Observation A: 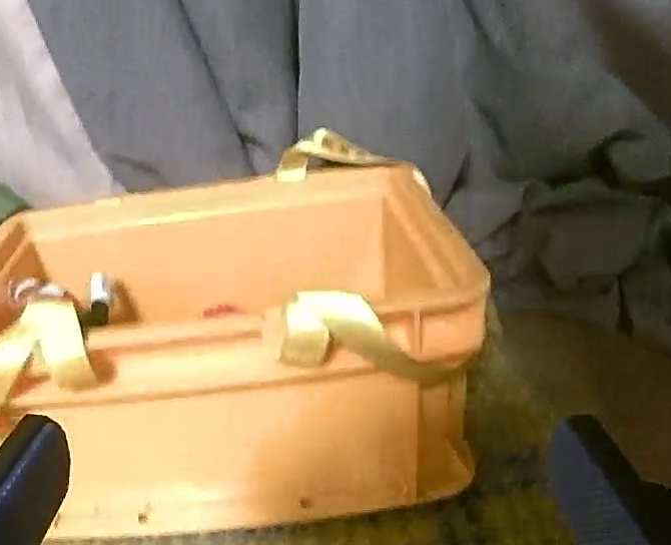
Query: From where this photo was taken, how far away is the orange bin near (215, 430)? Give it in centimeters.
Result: About 30.1 cm.
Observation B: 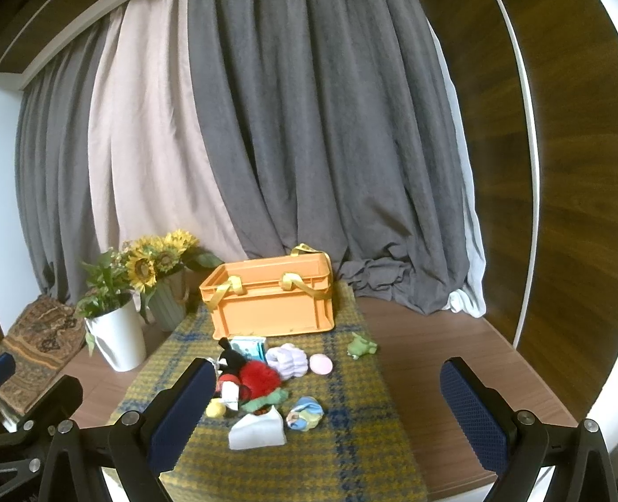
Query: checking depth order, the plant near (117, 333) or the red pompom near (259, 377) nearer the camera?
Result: The red pompom.
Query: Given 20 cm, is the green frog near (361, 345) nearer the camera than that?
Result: No.
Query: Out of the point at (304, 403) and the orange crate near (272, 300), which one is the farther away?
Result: The orange crate near (272, 300).
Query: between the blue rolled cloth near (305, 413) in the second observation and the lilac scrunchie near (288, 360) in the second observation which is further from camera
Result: The lilac scrunchie.
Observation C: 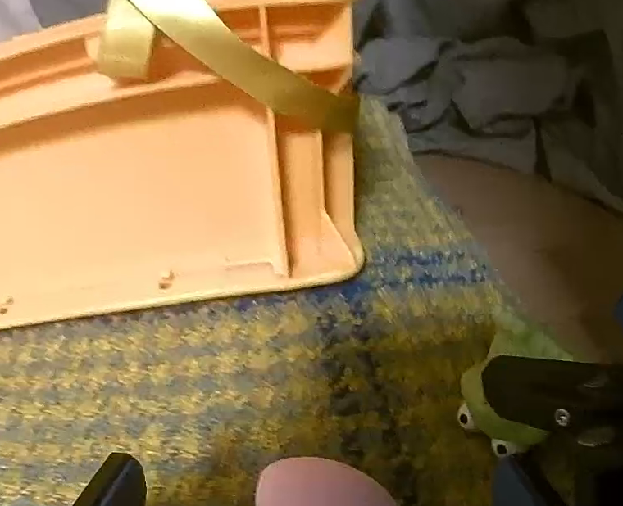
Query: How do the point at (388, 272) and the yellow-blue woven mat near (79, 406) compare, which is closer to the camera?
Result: The yellow-blue woven mat near (79, 406).
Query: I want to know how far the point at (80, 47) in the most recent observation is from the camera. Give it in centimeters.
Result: About 17.0 cm.
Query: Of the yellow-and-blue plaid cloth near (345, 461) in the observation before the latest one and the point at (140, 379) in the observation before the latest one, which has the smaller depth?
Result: The yellow-and-blue plaid cloth near (345, 461) in the observation before the latest one.
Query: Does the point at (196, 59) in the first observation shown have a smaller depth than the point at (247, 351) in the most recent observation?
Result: No.
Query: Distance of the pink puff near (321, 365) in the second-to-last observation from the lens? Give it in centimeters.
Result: About 45.1 cm.
